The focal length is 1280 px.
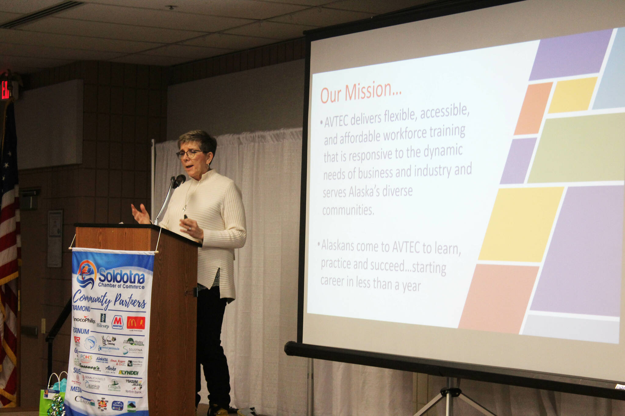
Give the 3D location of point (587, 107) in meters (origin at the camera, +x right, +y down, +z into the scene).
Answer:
(1.01, -0.37, 4.72)

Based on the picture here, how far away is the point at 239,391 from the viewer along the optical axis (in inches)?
347

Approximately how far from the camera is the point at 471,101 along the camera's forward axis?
17.1 feet

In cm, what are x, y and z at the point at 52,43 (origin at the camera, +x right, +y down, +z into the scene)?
(-202, -128, 992)

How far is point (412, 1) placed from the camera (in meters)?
7.75

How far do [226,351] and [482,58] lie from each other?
433cm

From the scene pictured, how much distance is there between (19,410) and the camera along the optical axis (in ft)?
25.9

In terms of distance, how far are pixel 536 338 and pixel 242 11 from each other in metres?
3.89

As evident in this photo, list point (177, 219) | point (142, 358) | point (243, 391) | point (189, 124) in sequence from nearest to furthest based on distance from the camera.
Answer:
point (142, 358) < point (177, 219) < point (243, 391) < point (189, 124)

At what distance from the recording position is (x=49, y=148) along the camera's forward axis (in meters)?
11.3

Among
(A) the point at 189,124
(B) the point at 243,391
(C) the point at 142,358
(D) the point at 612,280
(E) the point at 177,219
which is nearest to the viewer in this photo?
(D) the point at 612,280

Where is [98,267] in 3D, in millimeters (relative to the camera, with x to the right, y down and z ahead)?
(-959, 268, 5732)

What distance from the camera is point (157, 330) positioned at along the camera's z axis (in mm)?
5653

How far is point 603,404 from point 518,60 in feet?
5.48

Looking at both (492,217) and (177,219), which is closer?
(492,217)

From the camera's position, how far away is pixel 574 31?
481 cm

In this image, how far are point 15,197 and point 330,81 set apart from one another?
5.29 meters

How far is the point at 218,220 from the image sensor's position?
675 centimetres

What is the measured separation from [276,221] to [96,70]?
3.14m

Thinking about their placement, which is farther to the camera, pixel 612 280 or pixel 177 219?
pixel 177 219

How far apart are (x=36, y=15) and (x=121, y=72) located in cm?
252

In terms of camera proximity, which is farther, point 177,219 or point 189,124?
point 189,124

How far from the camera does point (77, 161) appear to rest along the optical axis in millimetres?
10747
